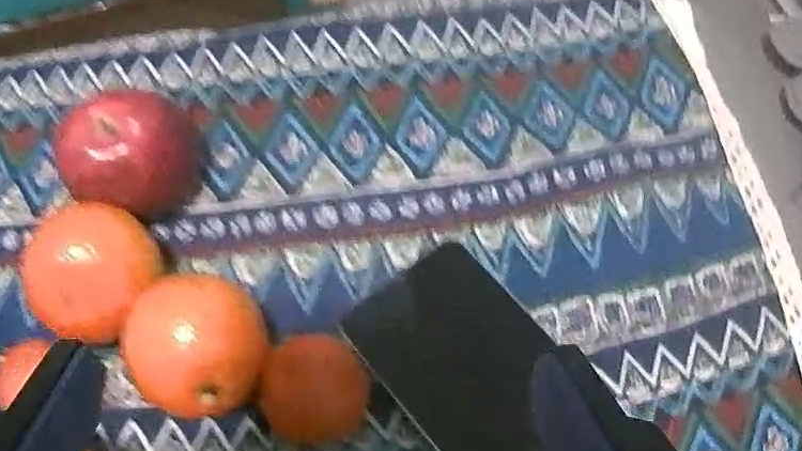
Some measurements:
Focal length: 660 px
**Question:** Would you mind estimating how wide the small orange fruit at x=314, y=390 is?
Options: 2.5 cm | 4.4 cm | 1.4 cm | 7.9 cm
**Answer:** 4.4 cm

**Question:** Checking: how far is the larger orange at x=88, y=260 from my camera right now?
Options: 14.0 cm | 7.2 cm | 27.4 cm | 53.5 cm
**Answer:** 27.4 cm

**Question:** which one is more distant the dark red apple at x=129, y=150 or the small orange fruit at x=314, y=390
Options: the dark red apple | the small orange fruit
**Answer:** the dark red apple

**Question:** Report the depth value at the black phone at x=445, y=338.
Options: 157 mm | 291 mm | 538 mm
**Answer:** 291 mm

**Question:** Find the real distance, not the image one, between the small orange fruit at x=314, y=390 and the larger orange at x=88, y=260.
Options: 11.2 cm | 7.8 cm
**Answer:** 11.2 cm

